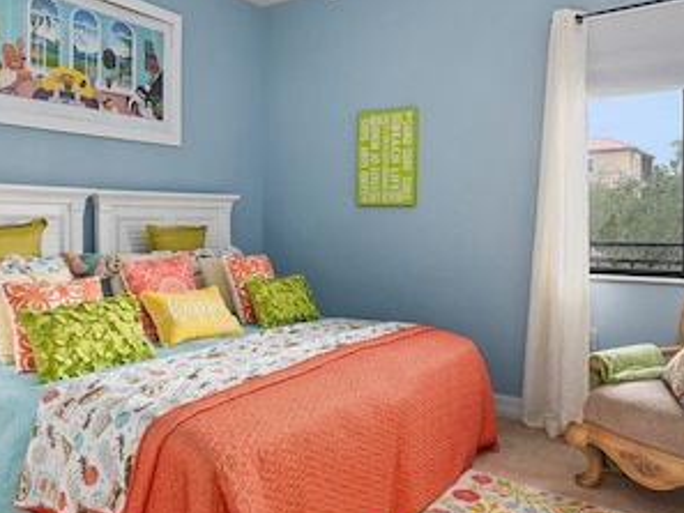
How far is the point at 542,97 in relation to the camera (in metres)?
3.46

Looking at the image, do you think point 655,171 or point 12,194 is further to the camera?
point 655,171

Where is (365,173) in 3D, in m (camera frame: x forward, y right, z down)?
(4.08, 0.14, -0.57)

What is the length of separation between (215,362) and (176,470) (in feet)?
2.35

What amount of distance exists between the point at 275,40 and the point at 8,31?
2.06 metres

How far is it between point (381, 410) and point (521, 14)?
251 centimetres

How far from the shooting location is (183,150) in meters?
3.91

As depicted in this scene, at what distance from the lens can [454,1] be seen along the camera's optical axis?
3687 millimetres

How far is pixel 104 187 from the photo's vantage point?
135 inches

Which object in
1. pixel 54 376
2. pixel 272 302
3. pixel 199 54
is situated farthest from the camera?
pixel 199 54

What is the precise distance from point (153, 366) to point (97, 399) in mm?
346

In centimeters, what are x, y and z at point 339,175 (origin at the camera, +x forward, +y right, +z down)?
(422, -4, -58)

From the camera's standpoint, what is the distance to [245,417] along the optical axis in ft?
5.73

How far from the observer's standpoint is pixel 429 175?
385 centimetres

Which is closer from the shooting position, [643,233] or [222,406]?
[222,406]

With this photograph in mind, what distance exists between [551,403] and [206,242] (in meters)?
2.26

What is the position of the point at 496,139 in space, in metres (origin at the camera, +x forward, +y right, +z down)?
(3.63, 0.89, -0.70)

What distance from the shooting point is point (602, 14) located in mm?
3263

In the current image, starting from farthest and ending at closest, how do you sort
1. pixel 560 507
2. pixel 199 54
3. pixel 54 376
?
1. pixel 199 54
2. pixel 560 507
3. pixel 54 376

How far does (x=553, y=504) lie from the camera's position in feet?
8.47

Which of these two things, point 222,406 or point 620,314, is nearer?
point 222,406

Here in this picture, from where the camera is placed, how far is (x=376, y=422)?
6.94 feet

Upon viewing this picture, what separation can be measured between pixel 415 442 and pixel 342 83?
264cm
